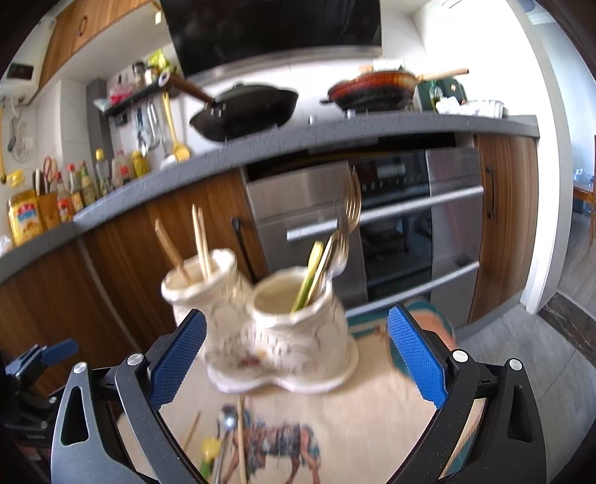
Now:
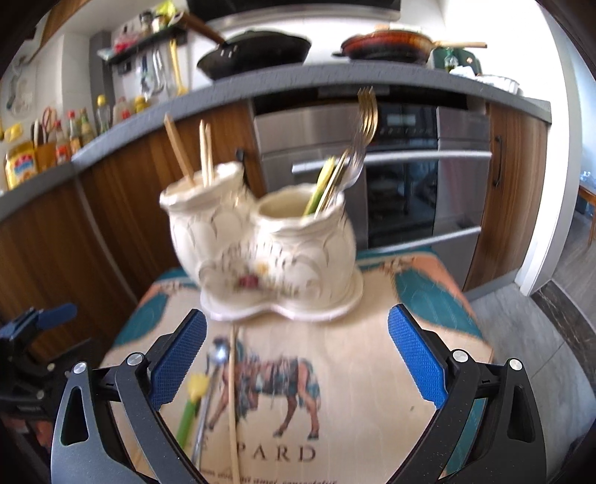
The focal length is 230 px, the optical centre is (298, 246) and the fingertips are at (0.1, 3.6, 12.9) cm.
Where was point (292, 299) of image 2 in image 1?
[292, 375]
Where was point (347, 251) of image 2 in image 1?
[339, 331]
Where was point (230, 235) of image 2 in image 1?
[229, 327]
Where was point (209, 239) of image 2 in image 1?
[211, 331]
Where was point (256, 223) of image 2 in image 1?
[253, 316]
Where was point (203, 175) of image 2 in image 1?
[201, 265]
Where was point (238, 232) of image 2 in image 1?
[237, 323]
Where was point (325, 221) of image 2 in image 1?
[315, 315]
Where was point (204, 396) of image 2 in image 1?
[217, 457]
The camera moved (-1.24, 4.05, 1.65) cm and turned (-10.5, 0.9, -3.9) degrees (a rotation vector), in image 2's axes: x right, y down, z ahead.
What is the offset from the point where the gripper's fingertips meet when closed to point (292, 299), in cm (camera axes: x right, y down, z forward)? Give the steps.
In image 1: (292, 375)
Lens distortion: too large to triangulate
Depth by eye ≈ 20.4 cm
Right of the camera ≈ -0.5 cm
Down from the camera ≈ 4.9 cm
From the fingertips = (right, down, depth) − fingertips = (-0.5, 4.9, 20.4) − (0.1, 3.6, 12.9) = (-0.6, 1.3, 7.5) cm
Is that point where the fingertips would close? no
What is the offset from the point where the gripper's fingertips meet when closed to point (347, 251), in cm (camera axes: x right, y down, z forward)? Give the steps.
In image 1: (339, 331)
Lens distortion: too large to triangulate
Depth by eye ≈ 19.1 cm
Right of the camera ≈ 4.2 cm
Down from the camera ≈ 0.5 cm
From the fingertips = (right, down, depth) − fingertips = (4.2, 0.5, 19.1) − (0.1, 3.6, 12.9) = (4.1, -3.1, 6.2) cm
Is that point where the fingertips would close? no
